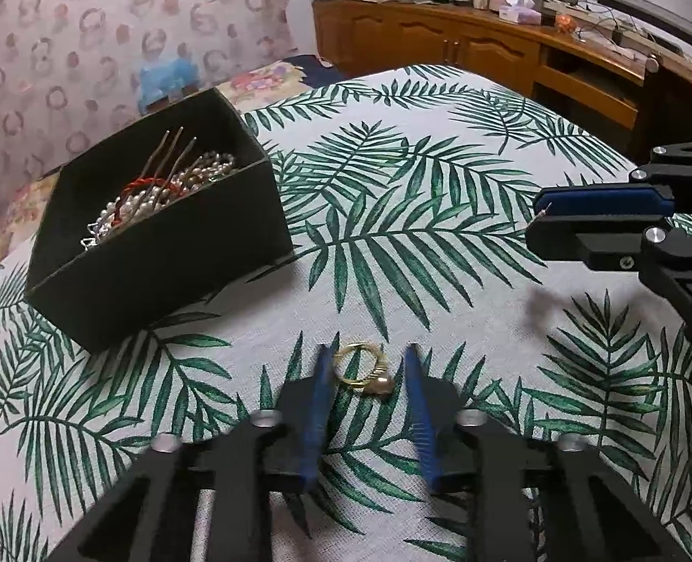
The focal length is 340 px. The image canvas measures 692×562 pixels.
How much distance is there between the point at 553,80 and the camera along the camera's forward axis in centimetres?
80.7

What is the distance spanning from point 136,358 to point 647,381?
247mm

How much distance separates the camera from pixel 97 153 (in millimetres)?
172

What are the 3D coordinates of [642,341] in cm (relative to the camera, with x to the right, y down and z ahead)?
(14.8, 3.2, 11.8)

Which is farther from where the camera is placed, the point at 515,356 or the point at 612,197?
the point at 515,356

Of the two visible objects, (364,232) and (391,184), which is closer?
(364,232)

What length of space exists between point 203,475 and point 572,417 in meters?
0.133

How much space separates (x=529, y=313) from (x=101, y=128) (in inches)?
84.03

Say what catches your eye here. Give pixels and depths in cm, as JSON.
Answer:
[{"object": "pearl", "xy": [361, 372], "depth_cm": 12.9}, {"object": "palm-leaf cloth", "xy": [424, 237], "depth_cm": 16.9}, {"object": "black box", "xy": [151, 282], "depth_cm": 13.2}, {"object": "wooden dresser", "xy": [452, 41], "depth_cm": 104.6}]

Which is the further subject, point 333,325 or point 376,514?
point 333,325

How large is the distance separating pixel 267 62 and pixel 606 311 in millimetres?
2147

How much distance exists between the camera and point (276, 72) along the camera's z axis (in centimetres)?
114.0

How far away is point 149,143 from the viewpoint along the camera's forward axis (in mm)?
190

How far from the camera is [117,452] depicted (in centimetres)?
11.1

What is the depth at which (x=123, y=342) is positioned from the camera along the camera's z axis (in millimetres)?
145

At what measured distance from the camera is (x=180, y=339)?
0.144 meters

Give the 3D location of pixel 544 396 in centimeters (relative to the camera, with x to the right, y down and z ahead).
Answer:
(8.0, 4.8, 11.4)

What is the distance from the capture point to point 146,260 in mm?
123
